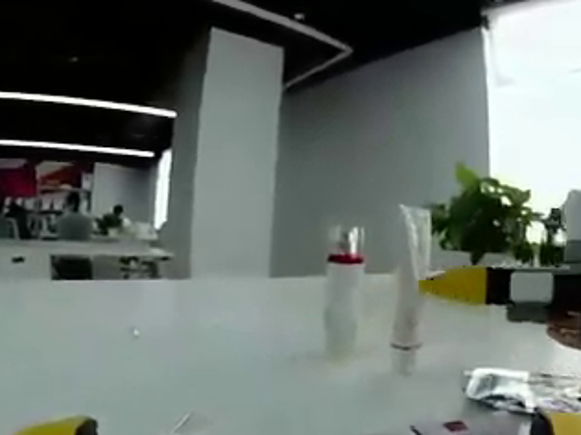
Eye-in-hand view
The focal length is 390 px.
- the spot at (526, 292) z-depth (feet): 0.8
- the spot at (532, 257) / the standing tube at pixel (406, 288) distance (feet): 2.4
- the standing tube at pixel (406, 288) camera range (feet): 1.3
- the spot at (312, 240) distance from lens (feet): 12.4
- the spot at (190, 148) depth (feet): 9.8
